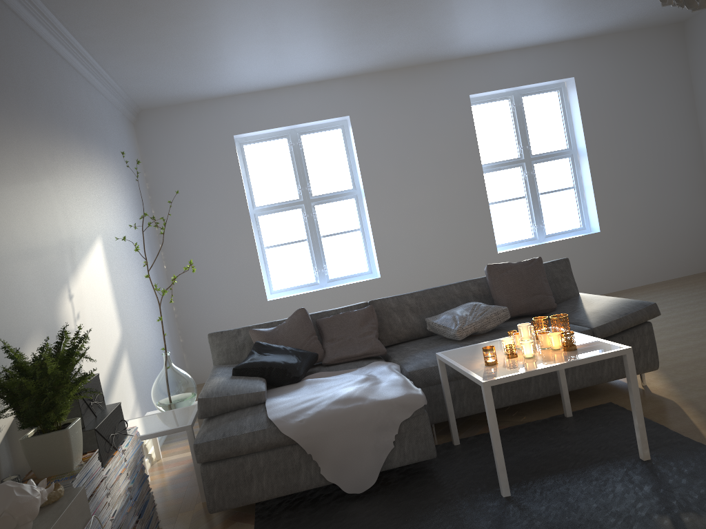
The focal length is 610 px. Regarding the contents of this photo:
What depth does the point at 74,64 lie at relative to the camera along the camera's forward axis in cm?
413

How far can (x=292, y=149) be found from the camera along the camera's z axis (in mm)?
6456

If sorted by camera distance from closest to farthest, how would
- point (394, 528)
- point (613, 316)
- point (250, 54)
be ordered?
point (394, 528) → point (613, 316) → point (250, 54)

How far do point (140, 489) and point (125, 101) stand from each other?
12.7 feet

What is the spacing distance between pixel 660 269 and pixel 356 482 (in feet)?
17.8

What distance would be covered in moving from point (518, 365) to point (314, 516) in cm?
112

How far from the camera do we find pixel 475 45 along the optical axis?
6052mm

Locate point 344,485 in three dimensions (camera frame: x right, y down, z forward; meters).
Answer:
(-0.04, 0.97, 2.80)

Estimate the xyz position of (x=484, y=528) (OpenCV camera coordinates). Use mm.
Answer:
(502, 974, 2338)

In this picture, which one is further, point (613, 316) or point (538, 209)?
point (538, 209)

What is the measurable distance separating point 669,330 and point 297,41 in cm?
369

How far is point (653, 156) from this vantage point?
22.3 feet

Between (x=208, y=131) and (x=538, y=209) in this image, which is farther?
(x=538, y=209)

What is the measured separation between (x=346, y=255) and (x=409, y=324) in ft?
8.63

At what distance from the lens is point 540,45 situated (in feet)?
21.5

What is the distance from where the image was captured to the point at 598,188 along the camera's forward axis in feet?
22.1

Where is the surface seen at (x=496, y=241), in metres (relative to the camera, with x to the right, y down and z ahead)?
(1.60, -0.37, 6.85)

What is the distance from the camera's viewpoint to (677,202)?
686cm

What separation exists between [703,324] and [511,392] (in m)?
2.26

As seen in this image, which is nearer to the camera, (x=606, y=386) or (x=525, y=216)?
(x=606, y=386)

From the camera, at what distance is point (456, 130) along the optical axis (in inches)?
255

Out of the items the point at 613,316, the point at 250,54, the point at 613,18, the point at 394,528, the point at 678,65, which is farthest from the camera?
the point at 678,65

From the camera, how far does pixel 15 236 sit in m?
2.62
